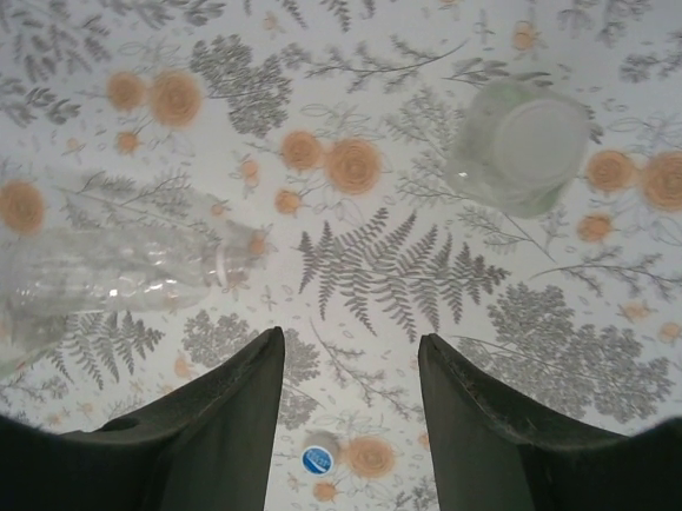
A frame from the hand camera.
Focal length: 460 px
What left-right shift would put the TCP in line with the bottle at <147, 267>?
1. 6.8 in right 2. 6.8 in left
2
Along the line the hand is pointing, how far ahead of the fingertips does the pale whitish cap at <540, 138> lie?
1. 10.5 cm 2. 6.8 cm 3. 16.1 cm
2
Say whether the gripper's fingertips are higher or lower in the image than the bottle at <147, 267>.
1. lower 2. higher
1
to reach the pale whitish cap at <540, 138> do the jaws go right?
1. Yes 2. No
1
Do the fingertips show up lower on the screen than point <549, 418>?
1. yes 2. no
2
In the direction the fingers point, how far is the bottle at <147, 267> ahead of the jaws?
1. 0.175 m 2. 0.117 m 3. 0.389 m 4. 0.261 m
1
